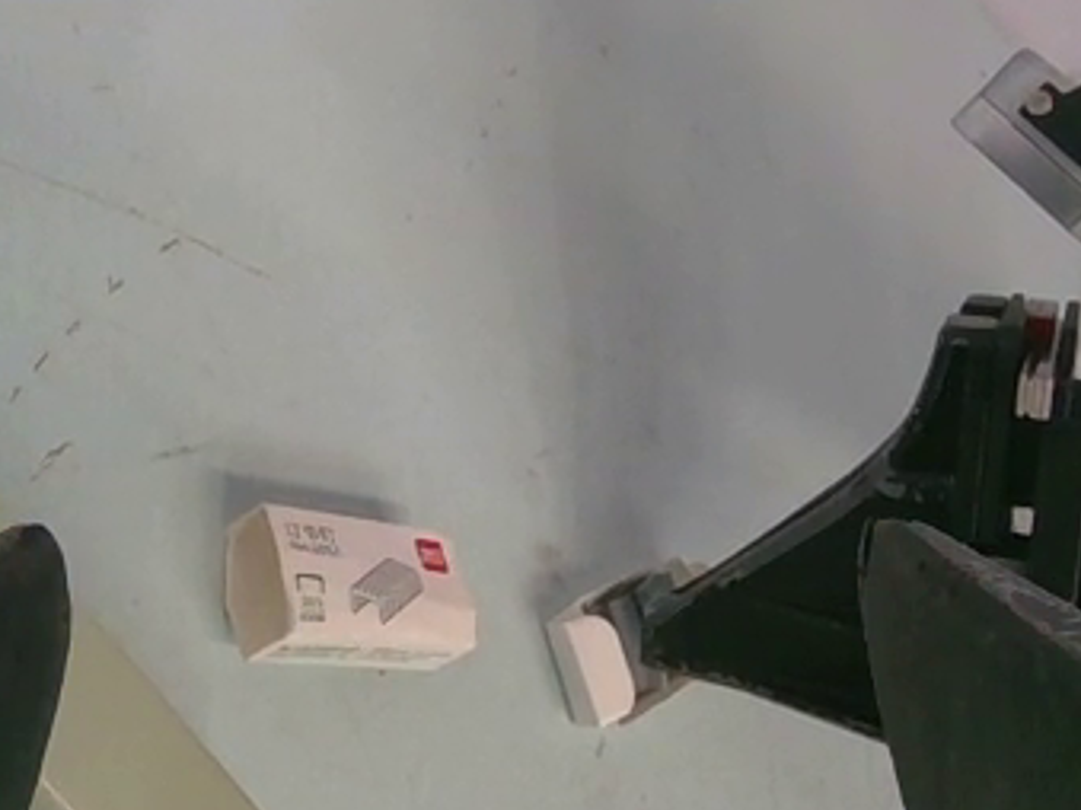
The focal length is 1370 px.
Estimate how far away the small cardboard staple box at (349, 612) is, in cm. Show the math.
Actual size ~ 3.3 cm
Endpoints: (346, 666), (356, 516)
Size in pixels = sqrt((356 - 346)**2 + (666 - 516)**2) = 150 px
Depth = focal length * actual size / size in pixels = 1370 * 3.3 / 150 = 30.1 cm
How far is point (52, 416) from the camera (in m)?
0.272
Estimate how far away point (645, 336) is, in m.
0.441
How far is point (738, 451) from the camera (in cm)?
46.5
